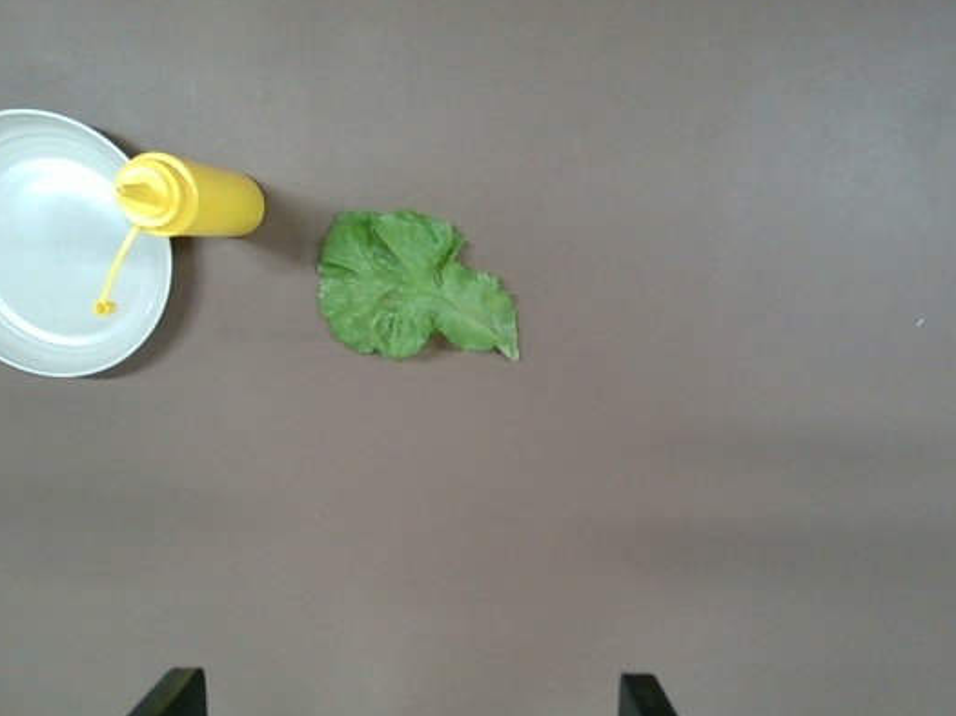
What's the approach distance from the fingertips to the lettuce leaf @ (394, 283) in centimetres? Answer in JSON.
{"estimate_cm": 39.9}
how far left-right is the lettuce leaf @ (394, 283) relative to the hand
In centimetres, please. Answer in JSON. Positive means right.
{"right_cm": -4.0}
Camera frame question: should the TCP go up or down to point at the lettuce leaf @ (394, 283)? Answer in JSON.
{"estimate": "up"}
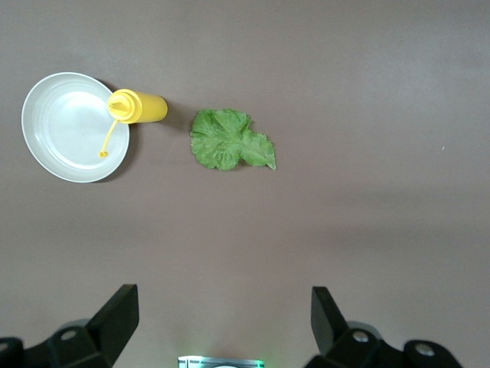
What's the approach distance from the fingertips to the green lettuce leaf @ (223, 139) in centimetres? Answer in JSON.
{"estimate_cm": 39.7}
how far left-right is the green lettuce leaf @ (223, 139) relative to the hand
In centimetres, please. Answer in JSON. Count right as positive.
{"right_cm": -2.8}
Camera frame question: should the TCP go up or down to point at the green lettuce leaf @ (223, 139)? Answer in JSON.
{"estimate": "up"}
